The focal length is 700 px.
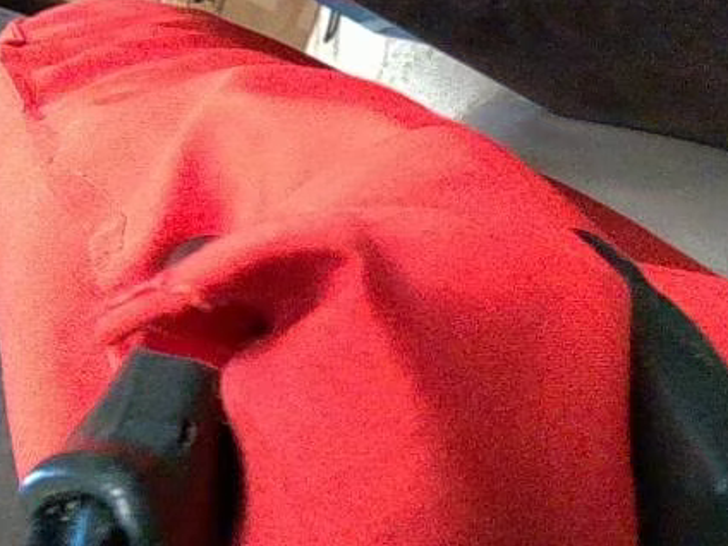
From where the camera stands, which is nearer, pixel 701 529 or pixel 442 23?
pixel 701 529

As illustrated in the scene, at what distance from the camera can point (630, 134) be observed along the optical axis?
0.41 metres

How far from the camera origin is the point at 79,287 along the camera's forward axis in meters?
0.12

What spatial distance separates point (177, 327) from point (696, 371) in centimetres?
4.8

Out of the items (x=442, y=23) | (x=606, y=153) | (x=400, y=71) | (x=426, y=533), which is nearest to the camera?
(x=426, y=533)

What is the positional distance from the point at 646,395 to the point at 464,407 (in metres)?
0.02

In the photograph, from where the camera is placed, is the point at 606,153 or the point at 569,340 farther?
the point at 606,153

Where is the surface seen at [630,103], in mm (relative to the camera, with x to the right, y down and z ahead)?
(128, -82, 336)

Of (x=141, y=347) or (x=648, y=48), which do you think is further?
(x=648, y=48)

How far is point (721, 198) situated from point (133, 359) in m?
0.39

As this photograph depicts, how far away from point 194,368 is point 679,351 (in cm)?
4.4

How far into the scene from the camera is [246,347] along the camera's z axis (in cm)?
6.7

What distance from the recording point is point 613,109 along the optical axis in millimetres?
355

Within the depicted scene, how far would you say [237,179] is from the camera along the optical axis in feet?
0.37

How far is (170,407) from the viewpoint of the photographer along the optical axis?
6.1cm

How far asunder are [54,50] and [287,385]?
253mm

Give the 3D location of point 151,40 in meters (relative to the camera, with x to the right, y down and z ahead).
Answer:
(-0.083, -0.091, 0.258)

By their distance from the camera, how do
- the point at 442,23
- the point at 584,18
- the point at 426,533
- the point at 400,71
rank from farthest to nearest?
the point at 400,71, the point at 442,23, the point at 584,18, the point at 426,533

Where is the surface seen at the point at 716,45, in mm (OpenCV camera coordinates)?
(123, -80, 246)

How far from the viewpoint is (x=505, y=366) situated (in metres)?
0.06

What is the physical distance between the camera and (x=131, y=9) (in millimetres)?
303

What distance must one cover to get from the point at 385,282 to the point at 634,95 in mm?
298

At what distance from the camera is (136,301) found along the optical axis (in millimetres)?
69
